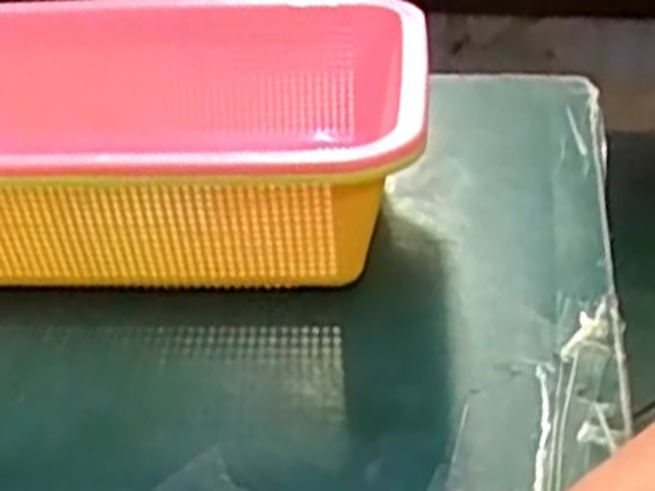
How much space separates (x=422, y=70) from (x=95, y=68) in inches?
7.74

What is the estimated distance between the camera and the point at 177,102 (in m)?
0.583

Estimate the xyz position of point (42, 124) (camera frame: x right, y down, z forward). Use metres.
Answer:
(-0.152, -0.064, 0.579)

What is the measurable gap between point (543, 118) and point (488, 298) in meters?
0.177

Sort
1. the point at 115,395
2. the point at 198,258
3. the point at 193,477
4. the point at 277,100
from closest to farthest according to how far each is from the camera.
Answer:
the point at 193,477 < the point at 115,395 < the point at 198,258 < the point at 277,100

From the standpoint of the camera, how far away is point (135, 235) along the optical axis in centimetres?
44.7

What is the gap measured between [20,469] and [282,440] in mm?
94

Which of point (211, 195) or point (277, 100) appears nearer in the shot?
point (211, 195)

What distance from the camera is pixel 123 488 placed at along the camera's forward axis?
375 mm

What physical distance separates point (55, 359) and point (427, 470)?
0.158 metres

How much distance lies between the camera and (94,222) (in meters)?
0.442

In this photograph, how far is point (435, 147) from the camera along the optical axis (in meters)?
0.587

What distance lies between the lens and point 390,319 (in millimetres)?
459

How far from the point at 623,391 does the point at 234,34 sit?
287mm

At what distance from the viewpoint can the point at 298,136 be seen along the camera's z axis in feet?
1.937

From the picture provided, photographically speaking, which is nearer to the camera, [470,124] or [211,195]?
[211,195]

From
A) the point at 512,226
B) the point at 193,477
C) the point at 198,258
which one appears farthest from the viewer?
the point at 512,226

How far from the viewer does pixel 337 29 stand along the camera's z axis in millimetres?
570

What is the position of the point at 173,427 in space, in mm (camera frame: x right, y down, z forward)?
(-56, 66, 398)

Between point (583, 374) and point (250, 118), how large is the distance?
257mm

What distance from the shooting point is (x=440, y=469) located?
376 millimetres

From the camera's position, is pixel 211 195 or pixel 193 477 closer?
pixel 193 477

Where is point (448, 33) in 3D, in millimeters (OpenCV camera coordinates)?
(232, -409, 2119)
